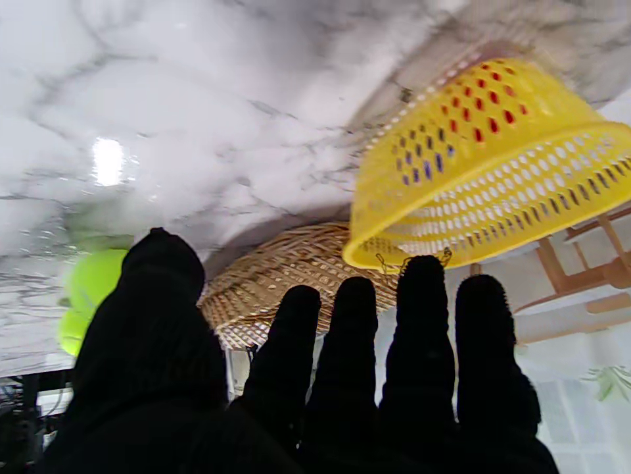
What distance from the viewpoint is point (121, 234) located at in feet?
0.958

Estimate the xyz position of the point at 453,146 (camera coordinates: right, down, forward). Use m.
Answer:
(0.064, -0.042, 0.166)

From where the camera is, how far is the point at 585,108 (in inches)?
5.95

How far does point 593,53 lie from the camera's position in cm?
19.7

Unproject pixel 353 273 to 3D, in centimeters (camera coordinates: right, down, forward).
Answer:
(3.3, 3.2, 30.8)

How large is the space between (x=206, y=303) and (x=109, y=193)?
0.177m

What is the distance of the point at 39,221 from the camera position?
0.828 feet

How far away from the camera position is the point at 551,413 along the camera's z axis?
570mm

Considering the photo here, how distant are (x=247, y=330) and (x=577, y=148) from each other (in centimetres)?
45.2

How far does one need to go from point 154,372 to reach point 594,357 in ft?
2.259

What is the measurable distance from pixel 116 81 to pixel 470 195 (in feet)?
0.847

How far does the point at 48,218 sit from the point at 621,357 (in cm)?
71.9

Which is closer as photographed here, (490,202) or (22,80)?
(22,80)

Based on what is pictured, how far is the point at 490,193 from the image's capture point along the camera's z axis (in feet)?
0.944

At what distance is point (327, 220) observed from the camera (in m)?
0.341

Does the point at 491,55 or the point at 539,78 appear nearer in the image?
the point at 539,78

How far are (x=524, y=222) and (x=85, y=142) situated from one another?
0.298 meters

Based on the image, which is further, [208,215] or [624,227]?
[624,227]

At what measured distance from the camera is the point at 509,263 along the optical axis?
68.2 centimetres

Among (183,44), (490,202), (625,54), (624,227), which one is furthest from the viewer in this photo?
(624,227)

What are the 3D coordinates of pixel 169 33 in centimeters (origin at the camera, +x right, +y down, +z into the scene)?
(-5.7, -7.9, 14.7)

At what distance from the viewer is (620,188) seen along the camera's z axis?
22.3cm

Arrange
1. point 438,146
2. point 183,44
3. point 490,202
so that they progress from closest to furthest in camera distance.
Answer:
point 183,44
point 438,146
point 490,202
